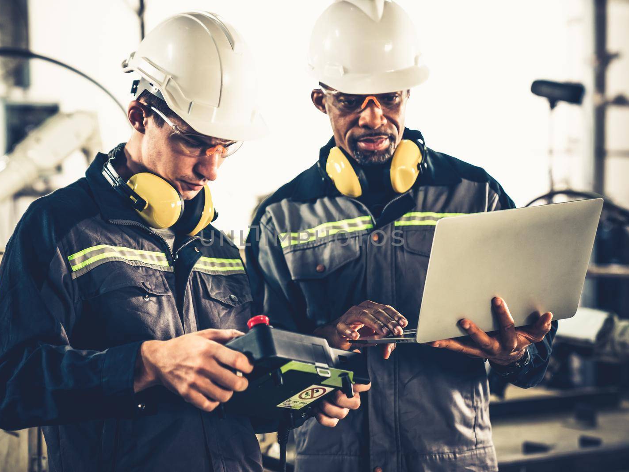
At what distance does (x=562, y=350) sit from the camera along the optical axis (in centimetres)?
370

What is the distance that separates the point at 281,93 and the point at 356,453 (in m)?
3.32

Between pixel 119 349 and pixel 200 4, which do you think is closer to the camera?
pixel 119 349

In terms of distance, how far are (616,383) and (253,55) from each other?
5071mm

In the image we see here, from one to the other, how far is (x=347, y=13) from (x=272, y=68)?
272cm

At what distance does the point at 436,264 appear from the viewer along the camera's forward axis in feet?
4.32

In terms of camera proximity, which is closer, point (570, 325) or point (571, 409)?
point (570, 325)

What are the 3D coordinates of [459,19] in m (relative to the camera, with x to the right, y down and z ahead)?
(1.25, -1.85, 5.28)

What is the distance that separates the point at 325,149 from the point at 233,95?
1.72 feet

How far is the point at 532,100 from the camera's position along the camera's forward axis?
5.72 metres

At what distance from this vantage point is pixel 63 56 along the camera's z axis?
4312 mm

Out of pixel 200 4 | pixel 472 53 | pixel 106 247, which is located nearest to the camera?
pixel 106 247

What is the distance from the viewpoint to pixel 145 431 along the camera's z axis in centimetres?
118

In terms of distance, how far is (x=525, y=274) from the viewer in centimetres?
143

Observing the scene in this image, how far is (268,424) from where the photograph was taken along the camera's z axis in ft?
4.72

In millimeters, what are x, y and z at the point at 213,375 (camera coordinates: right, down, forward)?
(-166, 229, 1002)

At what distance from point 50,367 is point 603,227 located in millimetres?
5269

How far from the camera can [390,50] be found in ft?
6.01

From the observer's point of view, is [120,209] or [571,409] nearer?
[120,209]

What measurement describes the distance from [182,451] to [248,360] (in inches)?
13.2

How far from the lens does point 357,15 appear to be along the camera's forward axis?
184 centimetres

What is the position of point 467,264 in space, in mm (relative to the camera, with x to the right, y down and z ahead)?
(336, 63, 1350)

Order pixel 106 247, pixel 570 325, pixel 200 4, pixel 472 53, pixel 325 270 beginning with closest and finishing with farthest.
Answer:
pixel 106 247, pixel 325 270, pixel 570 325, pixel 200 4, pixel 472 53
